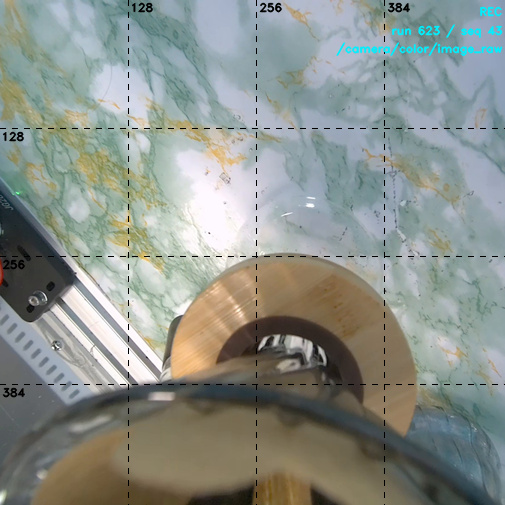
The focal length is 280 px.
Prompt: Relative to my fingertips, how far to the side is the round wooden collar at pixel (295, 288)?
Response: 0.6 centimetres to the right

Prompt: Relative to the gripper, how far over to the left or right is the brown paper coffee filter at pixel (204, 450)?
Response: 1.6 centimetres to the left

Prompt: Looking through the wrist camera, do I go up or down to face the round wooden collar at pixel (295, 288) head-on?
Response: up

